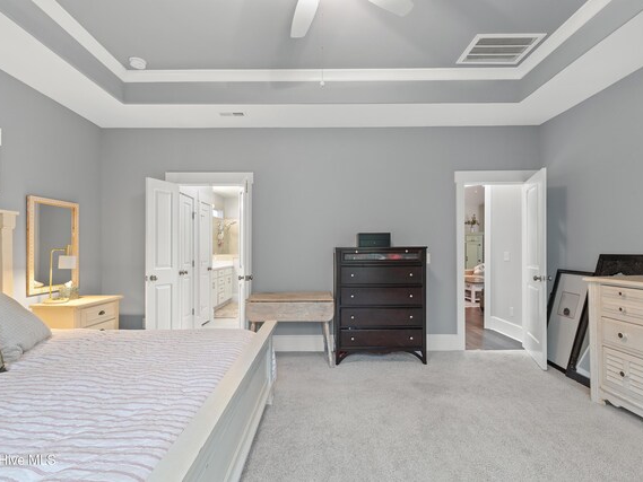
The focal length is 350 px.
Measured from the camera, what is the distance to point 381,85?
3.43 meters

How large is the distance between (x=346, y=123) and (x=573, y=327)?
10.1 ft

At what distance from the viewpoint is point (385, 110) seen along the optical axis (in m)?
3.59

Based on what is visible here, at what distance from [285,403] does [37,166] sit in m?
2.96

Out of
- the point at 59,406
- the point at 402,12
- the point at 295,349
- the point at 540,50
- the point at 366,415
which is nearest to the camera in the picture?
the point at 59,406

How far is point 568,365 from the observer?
334cm

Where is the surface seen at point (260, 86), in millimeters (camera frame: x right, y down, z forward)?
(-591, -1492, 3400)

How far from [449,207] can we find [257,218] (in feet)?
7.31

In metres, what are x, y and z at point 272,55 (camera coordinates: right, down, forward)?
(-0.43, -1.63, 3.11)

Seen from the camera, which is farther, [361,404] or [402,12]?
[361,404]

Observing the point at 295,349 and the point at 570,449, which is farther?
the point at 295,349

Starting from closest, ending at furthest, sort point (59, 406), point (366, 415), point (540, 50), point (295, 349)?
1. point (59, 406)
2. point (366, 415)
3. point (540, 50)
4. point (295, 349)

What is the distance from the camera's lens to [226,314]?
20.7 ft

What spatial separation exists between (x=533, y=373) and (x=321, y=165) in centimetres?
304

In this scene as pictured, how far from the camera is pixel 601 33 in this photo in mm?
2479

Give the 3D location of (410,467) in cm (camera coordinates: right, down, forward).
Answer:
(49, 126, 197)

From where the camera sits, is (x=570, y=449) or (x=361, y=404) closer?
(x=570, y=449)

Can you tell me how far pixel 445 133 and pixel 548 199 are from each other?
4.38ft

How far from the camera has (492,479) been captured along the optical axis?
1.88 meters

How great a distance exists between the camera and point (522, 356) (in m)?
3.95

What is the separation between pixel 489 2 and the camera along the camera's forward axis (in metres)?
2.49

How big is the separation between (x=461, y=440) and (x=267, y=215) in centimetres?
286

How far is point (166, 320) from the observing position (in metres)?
3.85
